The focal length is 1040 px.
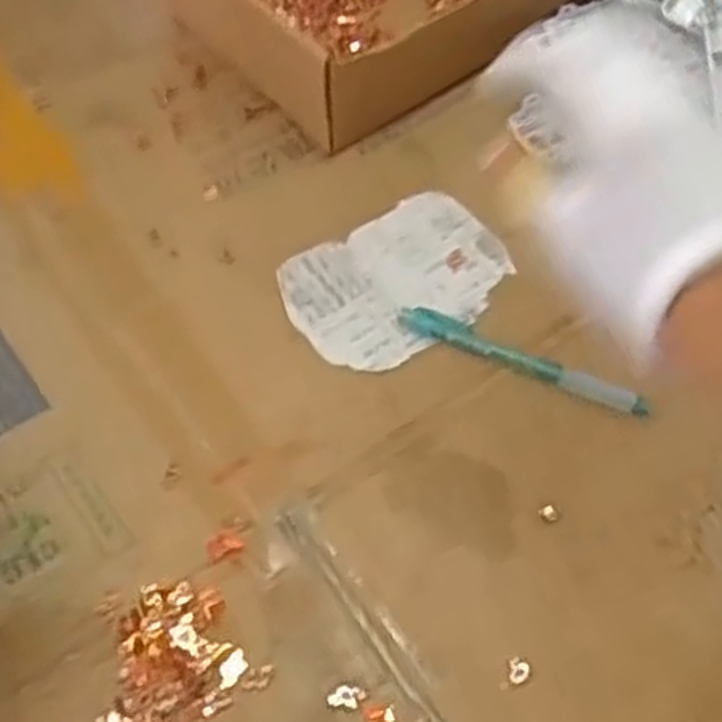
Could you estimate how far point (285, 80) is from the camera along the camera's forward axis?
0.571 metres

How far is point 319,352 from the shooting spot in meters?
0.516

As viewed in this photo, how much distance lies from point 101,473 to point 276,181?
0.633 ft

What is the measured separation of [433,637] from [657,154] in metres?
0.219

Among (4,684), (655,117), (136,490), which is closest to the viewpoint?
(655,117)

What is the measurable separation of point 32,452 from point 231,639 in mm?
130

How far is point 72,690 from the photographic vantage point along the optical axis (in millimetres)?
430

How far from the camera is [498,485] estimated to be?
48.1 centimetres

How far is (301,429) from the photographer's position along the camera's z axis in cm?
49.4

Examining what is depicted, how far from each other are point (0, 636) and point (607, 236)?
296mm

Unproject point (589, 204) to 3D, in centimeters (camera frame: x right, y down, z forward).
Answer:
(8.3, -5.7, 37.3)

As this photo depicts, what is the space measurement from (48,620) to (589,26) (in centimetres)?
32.4

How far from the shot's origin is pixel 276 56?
0.565 meters

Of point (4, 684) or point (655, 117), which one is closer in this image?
point (655, 117)

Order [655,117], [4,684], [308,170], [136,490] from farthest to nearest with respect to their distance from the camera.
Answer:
[308,170] > [136,490] > [4,684] > [655,117]

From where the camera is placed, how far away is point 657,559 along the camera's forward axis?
461mm

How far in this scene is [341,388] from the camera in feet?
1.657

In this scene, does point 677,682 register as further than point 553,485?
No

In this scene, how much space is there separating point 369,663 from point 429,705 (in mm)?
29

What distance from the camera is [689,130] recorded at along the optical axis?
36.8 centimetres

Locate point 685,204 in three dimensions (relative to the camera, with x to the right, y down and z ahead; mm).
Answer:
(114, -55, 362)

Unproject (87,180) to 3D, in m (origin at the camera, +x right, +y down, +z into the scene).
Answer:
(-0.151, -0.100, 0.568)
